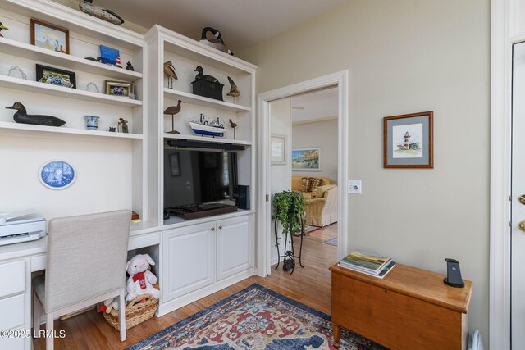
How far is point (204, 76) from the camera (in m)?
2.666
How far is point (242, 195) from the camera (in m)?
3.045
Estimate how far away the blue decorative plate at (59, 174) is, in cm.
210.2
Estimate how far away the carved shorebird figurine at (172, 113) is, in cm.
246.4
